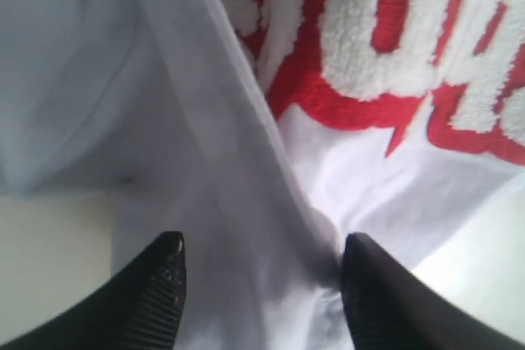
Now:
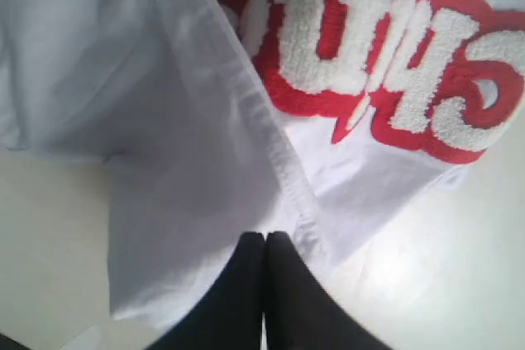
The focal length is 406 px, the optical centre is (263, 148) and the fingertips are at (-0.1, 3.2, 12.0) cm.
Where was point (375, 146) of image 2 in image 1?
[432, 151]
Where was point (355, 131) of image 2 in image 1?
[408, 137]
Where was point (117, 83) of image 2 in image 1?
[113, 103]
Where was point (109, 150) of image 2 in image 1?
[113, 180]
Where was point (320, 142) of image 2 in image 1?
[372, 158]
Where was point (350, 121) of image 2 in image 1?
[408, 128]
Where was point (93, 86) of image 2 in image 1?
[81, 107]
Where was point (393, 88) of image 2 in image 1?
[457, 81]
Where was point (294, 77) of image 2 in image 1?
[343, 80]
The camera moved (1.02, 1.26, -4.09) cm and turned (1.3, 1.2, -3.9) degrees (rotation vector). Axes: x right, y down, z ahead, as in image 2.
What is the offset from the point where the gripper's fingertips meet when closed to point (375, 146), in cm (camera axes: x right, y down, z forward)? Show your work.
In image 1: (432, 151)
Lens distortion: small
With the camera's turn undone = (432, 151) rotated by (-1.3, -1.2, 3.9) degrees = (421, 171)
Disparity in x = 421 − 375 = 46 px
Pixels from centre = 421 − 263 = 158 px
Depth = (focal length × move right − pixels from centre × move ahead) / disparity = (406 × 1.02 − 158 × (-4.09)) / 46 = (414.12 − (-646.22)) / 46 = 1060.34 / 46 = 23.1 cm
Right of the camera = (x − centre x) × depth / focal length = (375 − 263) × 23.1 / 406 = 6.4 cm
Down from the camera = (y − centre y) × depth / focal length = (146 − 148) × 23.1 / 406 = -0.1 cm
Offset = (right, down, depth) − fingertips = (6.4, -0.1, 23.1) − (-0.1, 3.2, 12.0) = (6.5, -3.3, 11.1) cm
Between the fingers? no
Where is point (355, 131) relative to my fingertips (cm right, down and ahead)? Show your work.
In image 1: (408, 137)
Lens distortion: small
With the camera's turn undone = (408, 137) rotated by (-1.3, -1.2, 3.9) degrees = (399, 156)
Disparity in x = 399 − 355 = 44 px
Pixels from centre = 399 − 263 = 136 px
Depth = (focal length × move right − pixels from centre × move ahead) / disparity = (406 × 1.02 − 136 × (-4.09)) / 44 = (414.12 − (-556.24)) / 44 = 970.36 / 44 = 22.1 cm
Right of the camera = (x − centre x) × depth / focal length = (355 − 263) × 22.1 / 406 = 5.0 cm
Down from the camera = (y − centre y) × depth / focal length = (131 − 148) × 22.1 / 406 = -0.9 cm
Offset = (right, down, depth) − fingertips = (5.0, -0.9, 22.1) − (-0.1, 3.2, 12.0) = (5.1, -4.1, 10.1) cm
Between the fingers? no
